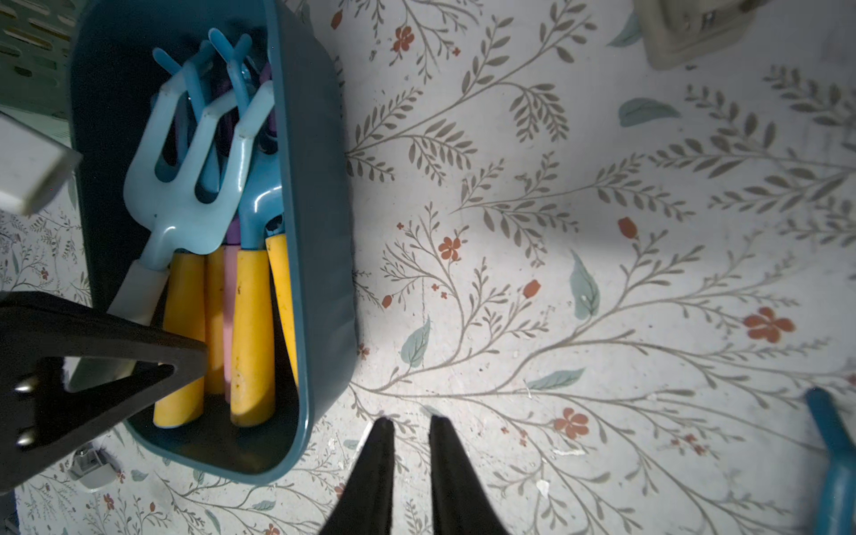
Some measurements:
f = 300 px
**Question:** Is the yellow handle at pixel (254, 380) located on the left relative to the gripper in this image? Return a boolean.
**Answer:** true

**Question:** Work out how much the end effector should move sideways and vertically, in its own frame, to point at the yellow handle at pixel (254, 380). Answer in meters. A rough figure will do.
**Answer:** Move 0.10m left and 0.05m down.

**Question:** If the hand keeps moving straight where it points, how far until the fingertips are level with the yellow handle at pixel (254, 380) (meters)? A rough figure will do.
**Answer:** 0.07m from the fingertips.

